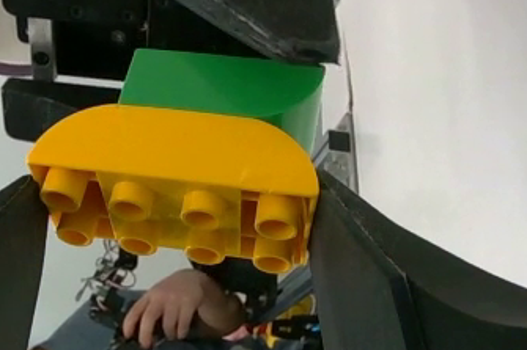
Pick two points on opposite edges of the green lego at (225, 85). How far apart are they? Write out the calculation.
Physical size ≈ 4.8 cm
Endpoints: (132, 62), (318, 109)
Apparent size = √((318 - 132)² + (109 - 62)²) = 192 px
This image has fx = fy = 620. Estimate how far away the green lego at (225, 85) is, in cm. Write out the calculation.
Depth = focal length · physical size / apparent size = 620 · 4.8 / 192 = 15.5 cm
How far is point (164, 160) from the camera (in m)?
0.134
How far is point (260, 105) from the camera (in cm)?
14.6
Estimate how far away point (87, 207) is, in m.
0.144
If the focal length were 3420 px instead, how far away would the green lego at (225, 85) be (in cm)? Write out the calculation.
Depth = focal length · physical size / apparent size = 3420 · 4.8 / 192 = 85.5 cm
